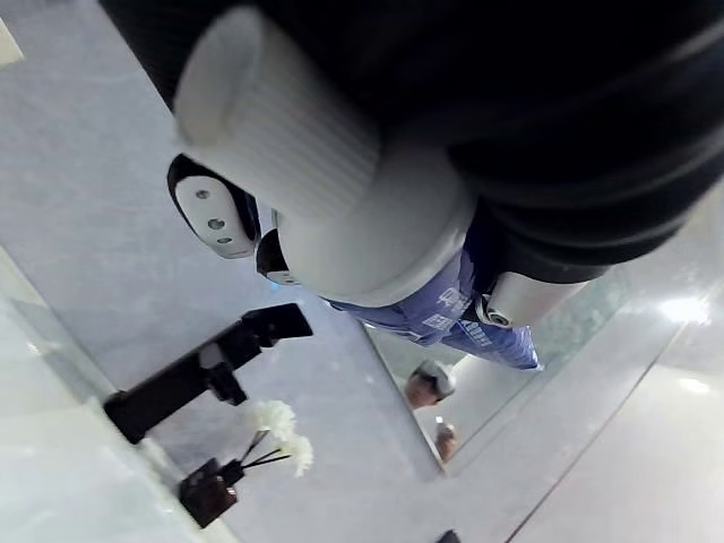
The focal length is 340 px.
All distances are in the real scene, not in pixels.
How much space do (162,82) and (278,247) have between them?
7.2cm

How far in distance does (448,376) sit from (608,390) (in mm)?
473

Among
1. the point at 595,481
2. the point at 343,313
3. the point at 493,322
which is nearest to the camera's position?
the point at 493,322

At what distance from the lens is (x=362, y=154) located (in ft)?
0.221

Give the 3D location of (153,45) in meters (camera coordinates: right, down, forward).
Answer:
(-0.035, -0.038, 0.055)

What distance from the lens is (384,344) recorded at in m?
0.514

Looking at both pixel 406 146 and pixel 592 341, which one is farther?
pixel 592 341

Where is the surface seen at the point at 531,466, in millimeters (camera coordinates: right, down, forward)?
(309, 358, 665)

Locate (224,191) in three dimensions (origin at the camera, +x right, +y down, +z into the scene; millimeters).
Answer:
(-42, -26, 99)

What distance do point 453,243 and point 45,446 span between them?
310 mm

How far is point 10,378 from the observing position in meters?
0.228

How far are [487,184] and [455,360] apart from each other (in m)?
0.556

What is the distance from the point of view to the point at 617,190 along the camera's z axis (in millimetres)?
54

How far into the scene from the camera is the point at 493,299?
0.113 m

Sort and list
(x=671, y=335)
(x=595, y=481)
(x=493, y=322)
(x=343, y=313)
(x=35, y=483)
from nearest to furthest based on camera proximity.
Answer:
(x=493, y=322) < (x=35, y=483) < (x=343, y=313) < (x=595, y=481) < (x=671, y=335)

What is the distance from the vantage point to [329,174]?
0.225 feet

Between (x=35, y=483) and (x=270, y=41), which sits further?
(x=35, y=483)

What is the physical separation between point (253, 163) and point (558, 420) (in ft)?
2.700

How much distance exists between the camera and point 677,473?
0.664 m

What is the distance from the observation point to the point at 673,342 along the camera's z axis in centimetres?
88.6

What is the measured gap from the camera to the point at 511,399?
65.3 centimetres

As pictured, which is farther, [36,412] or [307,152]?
[36,412]

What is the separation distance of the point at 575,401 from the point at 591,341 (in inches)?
5.43
